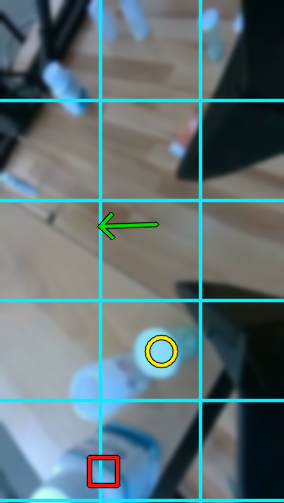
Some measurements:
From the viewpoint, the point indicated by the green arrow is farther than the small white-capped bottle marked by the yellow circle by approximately 29.5 centimetres.
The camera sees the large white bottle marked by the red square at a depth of 14.4 centimetres.
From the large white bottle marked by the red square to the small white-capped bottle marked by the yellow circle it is 7.8 centimetres.
